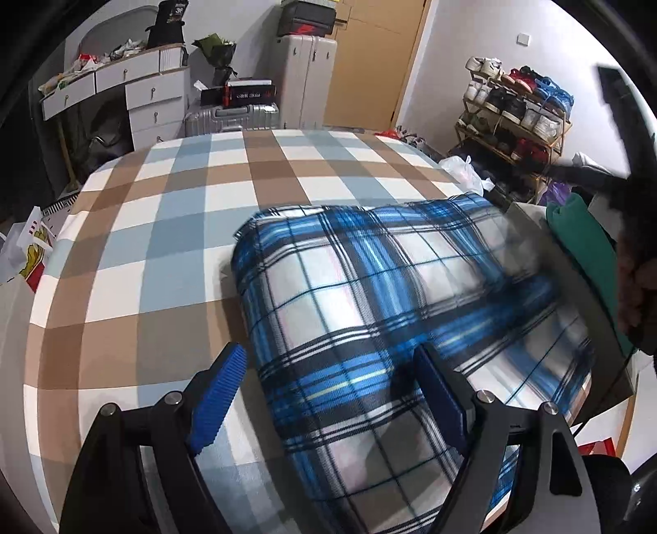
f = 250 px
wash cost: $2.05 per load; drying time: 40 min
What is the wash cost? The wash cost is $2.05 per load.
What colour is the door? The door is light brown.
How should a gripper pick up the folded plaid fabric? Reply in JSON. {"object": "folded plaid fabric", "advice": "Grip several layers firmly near one edge, then lift slowly so it stays folded."}
What's the camera's distance to the cabinet seen at (307, 79), in cm? Leave out the unit. 102.8
Give me the direct distance from the cabinet seen at (307, 79) to point (415, 127). (in cm) Leave out the unit. 111.6
camera to point (278, 67) distance pls
(in cm) Leave out the unit. 101.7
Seen from the camera, which is farther off, the shoe rack seen at (513, 115) or point (279, 376)? shoe rack seen at (513, 115)
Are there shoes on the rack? Yes, there are.
